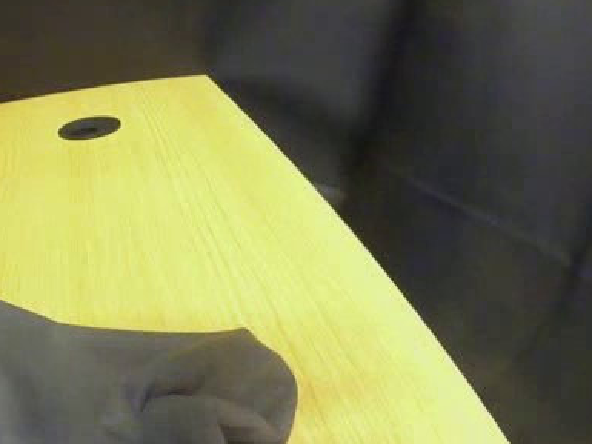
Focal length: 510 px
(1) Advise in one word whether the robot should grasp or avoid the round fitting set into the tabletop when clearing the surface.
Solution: Avoid
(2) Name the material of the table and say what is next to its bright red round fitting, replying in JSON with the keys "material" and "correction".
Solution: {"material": "wood or wood-effect", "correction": "The round fitting is black, not red, and nothing is right beside it on the tabletop."}
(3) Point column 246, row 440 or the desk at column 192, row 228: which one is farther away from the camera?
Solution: The desk at column 192, row 228.
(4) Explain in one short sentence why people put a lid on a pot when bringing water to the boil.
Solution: A lid traps heat and steam, so the water boils sooner.
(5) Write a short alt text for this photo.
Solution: A brightly lit wooden tabletop with a round fitting near its far end and something grey and creased in the foreground.
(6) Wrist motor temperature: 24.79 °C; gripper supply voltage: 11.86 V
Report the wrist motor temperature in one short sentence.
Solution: The wrist motor temperature is 24.79 °C.
